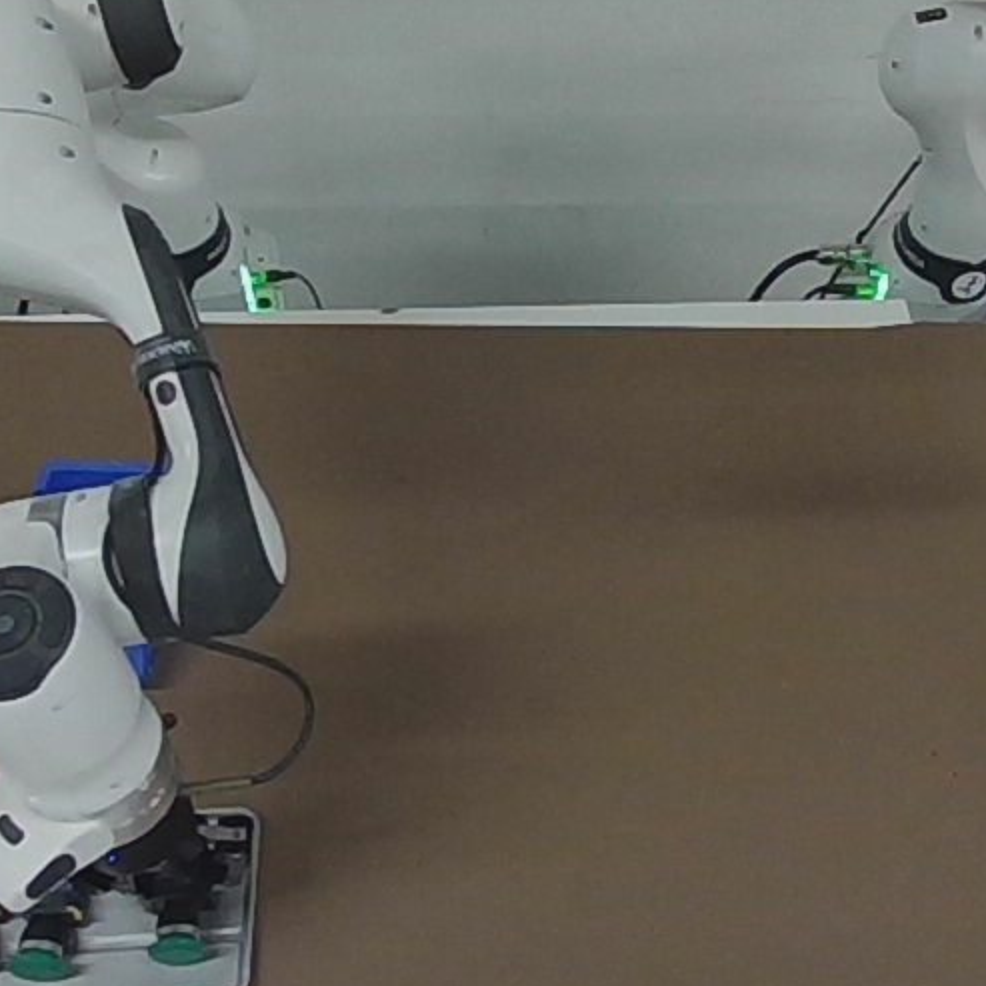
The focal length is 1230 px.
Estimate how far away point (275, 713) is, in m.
0.99
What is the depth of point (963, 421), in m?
1.17
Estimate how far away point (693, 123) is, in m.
1.78
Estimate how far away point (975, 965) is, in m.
0.88
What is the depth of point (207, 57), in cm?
109.2
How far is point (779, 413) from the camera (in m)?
1.18
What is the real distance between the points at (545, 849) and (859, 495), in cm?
44.7
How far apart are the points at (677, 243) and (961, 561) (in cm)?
102.8
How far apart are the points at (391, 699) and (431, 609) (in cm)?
9.1
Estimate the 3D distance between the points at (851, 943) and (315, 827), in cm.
40.2
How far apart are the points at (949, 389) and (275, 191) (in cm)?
110.6
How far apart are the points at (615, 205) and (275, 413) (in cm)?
92.2
